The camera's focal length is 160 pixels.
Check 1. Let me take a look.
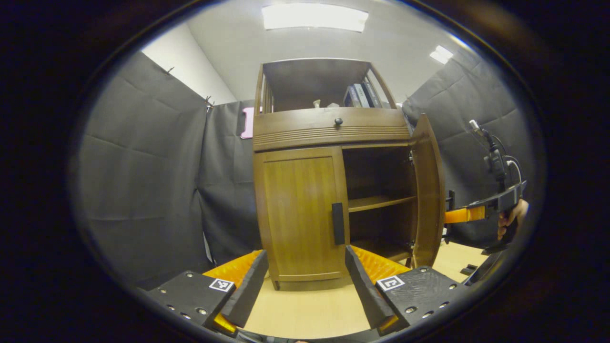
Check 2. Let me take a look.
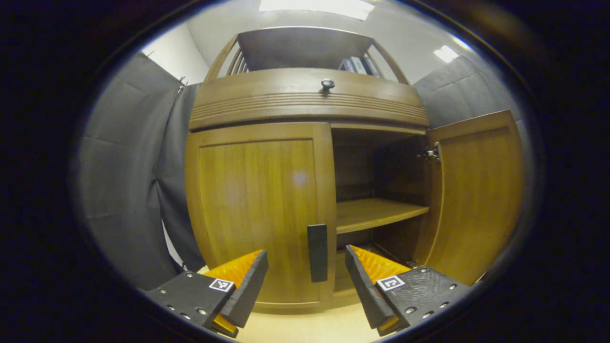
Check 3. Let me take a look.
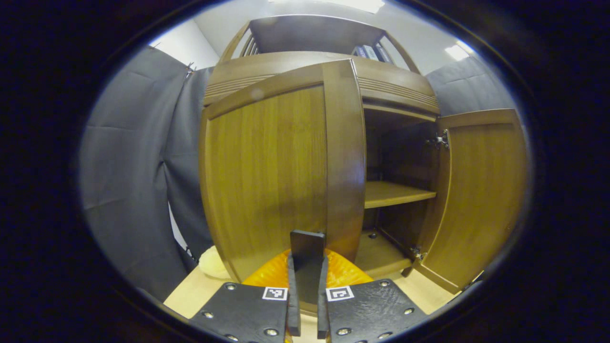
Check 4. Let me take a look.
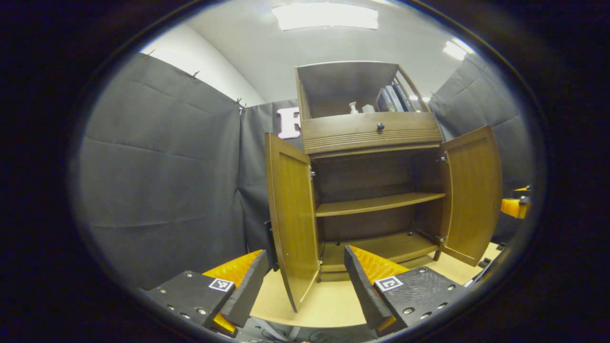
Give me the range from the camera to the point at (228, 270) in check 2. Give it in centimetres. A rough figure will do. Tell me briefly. Close to 8 cm.
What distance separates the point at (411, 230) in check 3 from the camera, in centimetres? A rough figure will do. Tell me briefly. Approximately 40 cm.
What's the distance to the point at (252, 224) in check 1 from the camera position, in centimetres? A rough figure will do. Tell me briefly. The point at (252, 224) in check 1 sits about 72 cm away.
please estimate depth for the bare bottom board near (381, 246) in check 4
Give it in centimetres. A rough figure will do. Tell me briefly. Roughly 64 cm.
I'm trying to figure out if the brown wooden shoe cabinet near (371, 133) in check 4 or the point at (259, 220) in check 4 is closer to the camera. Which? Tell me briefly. Pretty sure it's the brown wooden shoe cabinet near (371, 133) in check 4.
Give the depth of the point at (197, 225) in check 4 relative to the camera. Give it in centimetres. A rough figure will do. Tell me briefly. Roughly 70 cm from the viewpoint.
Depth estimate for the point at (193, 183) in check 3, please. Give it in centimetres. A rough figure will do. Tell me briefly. Roughly 79 cm.
